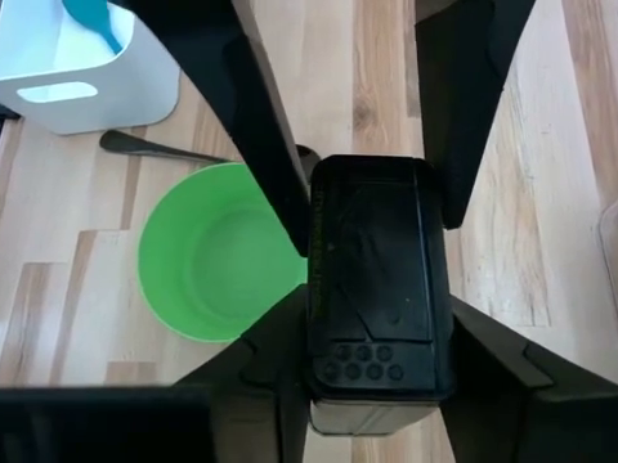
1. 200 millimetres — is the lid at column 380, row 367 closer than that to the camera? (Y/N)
Y
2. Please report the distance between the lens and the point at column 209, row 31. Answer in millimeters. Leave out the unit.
79
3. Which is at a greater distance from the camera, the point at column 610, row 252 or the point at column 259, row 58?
point at column 610, row 252
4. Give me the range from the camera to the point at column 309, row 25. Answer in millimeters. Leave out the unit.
372
